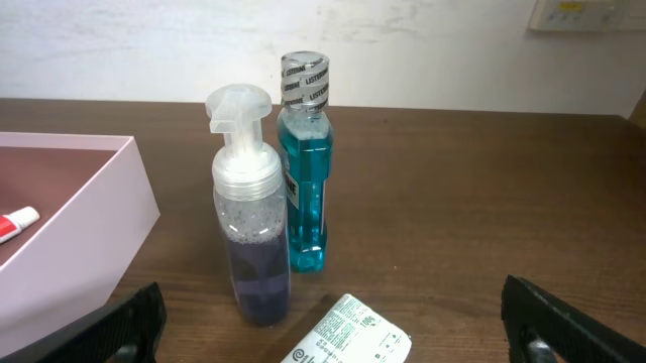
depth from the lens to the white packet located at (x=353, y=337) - 8.2 inches
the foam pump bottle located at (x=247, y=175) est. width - 1.6 inches
